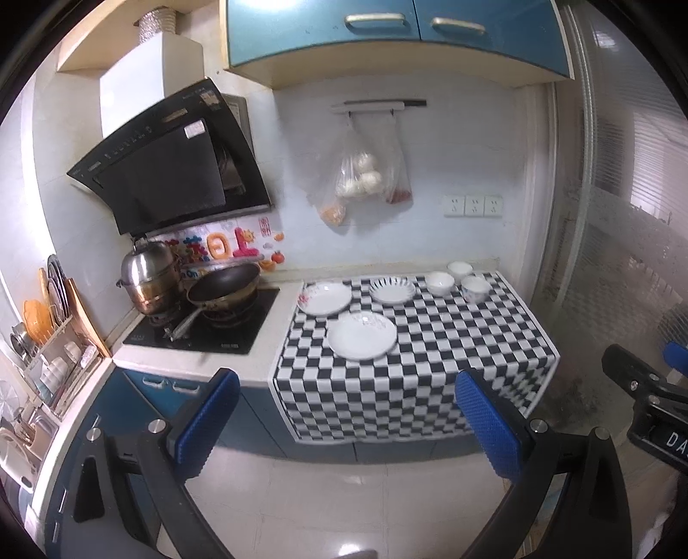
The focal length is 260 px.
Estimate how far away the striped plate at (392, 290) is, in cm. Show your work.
True span ≈ 16.8 cm
Edges: (369, 291), (416, 291)
Apparent span = 416 - 369 = 47 px
Depth = focal length · true span / apparent span = 260 · 16.8 / 47 = 92.9 cm
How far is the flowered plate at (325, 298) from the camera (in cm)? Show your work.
True span ≈ 19.6 cm
Edges: (298, 299), (351, 299)
Apparent span = 351 - 298 = 53 px
Depth = focal length · true span / apparent span = 260 · 19.6 / 53 = 96.2 cm
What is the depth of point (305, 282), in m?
1.061
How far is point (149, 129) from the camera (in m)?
0.507
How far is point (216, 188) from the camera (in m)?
0.673
